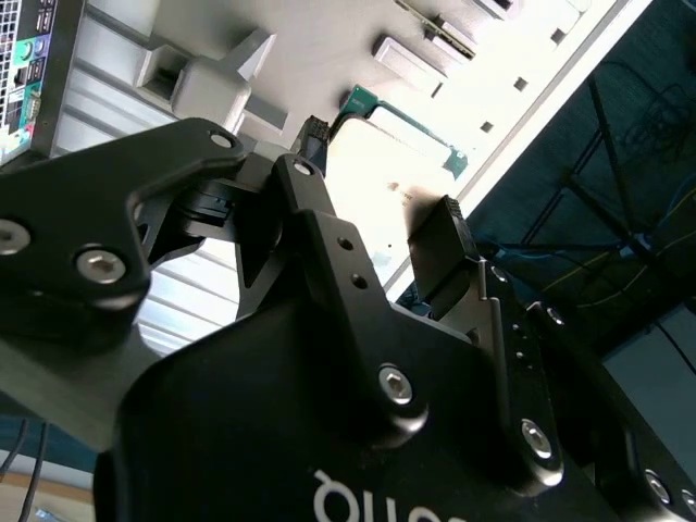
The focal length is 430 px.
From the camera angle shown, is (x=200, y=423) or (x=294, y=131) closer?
(x=200, y=423)

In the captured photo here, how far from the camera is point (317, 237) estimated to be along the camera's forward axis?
0.087 m

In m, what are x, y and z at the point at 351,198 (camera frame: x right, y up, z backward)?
(0.002, 0.021, -0.150)

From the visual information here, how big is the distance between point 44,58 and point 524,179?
1.227m

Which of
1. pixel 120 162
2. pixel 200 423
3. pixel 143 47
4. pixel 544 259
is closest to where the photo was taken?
pixel 200 423

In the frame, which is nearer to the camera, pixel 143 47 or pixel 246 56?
pixel 246 56

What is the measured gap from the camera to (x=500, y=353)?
9.1 centimetres

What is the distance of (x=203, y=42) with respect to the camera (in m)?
0.309

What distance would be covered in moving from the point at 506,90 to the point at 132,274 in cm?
34.6

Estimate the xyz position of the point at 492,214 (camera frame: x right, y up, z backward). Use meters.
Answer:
(0.454, 0.139, -1.338)

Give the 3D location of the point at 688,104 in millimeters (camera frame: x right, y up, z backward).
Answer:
(950, 428, -1179)

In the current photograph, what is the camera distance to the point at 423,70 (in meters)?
0.312

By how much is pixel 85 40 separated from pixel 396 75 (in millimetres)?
229

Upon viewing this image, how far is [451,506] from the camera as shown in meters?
0.065

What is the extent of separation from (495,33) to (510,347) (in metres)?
0.293

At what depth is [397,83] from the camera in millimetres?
323

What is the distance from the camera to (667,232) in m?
1.416

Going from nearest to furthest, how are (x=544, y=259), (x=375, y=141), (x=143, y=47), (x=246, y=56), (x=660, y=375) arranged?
1. (x=375, y=141)
2. (x=246, y=56)
3. (x=143, y=47)
4. (x=660, y=375)
5. (x=544, y=259)

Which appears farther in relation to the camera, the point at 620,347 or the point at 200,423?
the point at 620,347

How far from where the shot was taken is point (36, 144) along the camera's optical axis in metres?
0.336

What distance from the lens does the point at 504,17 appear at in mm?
283

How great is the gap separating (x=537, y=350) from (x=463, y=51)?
0.848ft

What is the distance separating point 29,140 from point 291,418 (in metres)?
0.377
